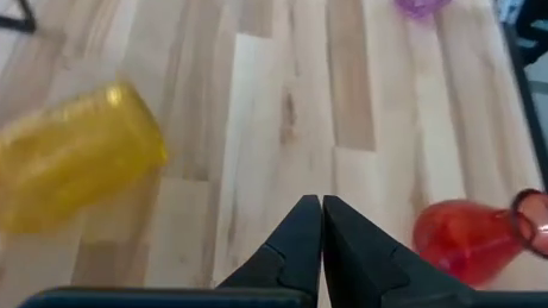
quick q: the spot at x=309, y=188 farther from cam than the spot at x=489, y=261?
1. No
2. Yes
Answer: 2
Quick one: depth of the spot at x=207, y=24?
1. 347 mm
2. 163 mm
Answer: 1
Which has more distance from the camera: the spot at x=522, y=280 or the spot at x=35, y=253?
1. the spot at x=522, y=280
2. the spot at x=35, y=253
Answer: 1
